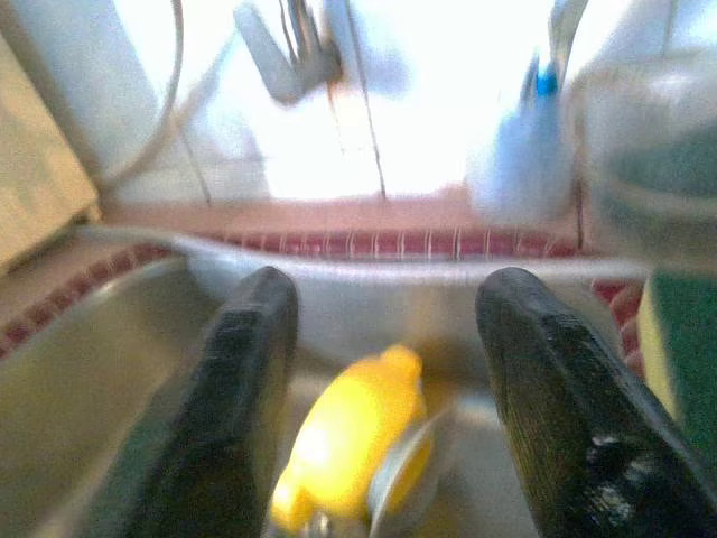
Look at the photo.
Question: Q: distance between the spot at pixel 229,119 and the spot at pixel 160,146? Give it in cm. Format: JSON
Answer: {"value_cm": 8.8}

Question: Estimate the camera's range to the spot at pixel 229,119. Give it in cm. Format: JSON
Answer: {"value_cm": 37.9}

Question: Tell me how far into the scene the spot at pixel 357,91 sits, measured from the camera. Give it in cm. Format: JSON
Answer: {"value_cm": 32.7}

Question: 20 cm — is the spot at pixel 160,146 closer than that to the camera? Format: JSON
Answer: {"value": false}

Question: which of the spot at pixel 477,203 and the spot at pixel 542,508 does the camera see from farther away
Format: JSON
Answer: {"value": "spot at pixel 477,203"}

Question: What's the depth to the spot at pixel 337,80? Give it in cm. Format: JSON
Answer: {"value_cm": 32.6}

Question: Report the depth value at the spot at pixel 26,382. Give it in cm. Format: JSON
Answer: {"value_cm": 32.1}

